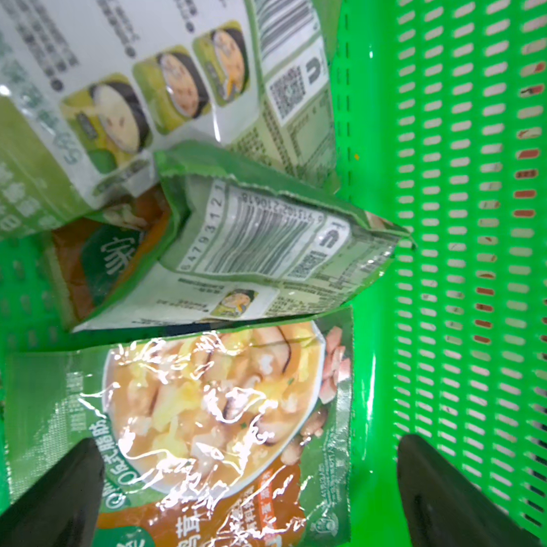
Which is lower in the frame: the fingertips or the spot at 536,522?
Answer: The spot at 536,522 is lower in the frame.
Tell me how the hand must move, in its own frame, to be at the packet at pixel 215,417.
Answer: The fingertips will meet the packet at pixel 215,417 after a gripper-frame move of 1.5cm to the left, 3.2cm down and 3.9cm forward.
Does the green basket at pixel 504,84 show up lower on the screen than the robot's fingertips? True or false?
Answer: False.
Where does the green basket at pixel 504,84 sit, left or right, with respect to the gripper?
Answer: Right!
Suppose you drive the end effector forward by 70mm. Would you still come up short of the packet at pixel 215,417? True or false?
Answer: false
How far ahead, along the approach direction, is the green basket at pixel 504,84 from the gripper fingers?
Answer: Estimated 8.6cm.
